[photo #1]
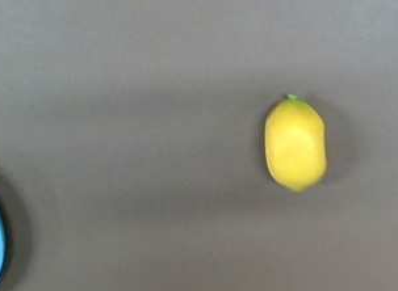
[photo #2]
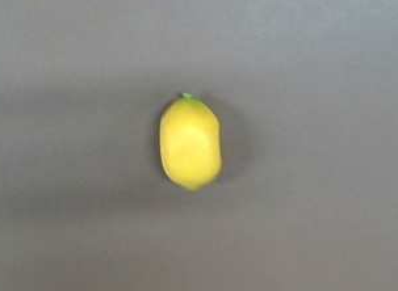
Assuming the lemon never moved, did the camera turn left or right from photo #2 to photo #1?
left
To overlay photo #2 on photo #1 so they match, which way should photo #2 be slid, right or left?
right
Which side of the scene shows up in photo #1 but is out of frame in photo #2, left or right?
left
